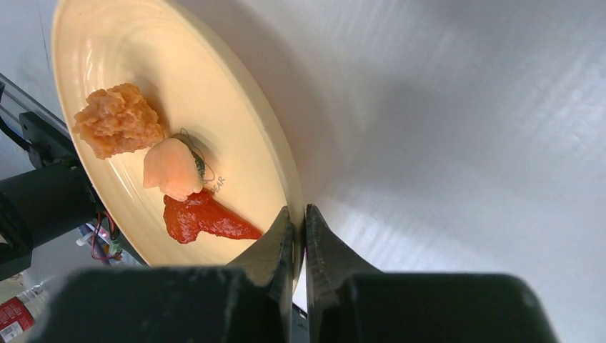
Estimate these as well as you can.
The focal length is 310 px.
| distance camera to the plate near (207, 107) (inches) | 6 |
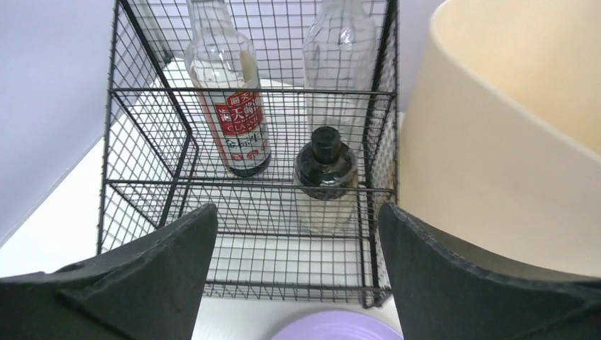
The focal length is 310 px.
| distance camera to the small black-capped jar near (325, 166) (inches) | 11 |
